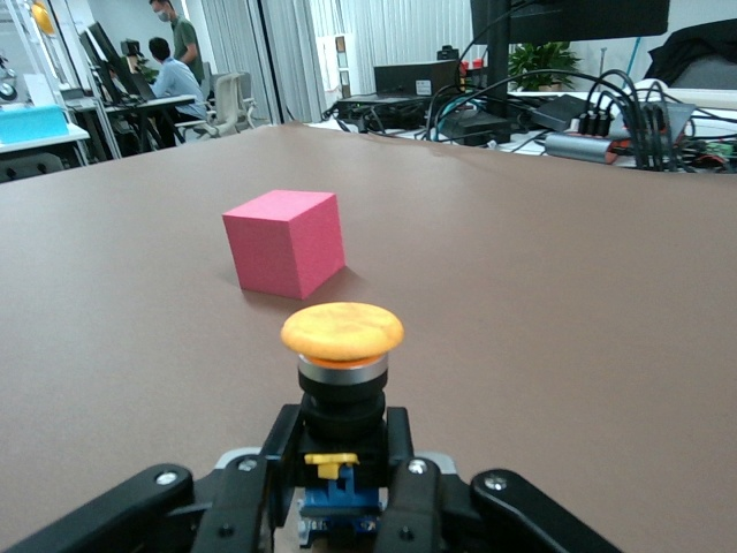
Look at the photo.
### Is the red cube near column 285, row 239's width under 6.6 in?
Yes.

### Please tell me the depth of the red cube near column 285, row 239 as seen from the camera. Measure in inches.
About 11.4 in.

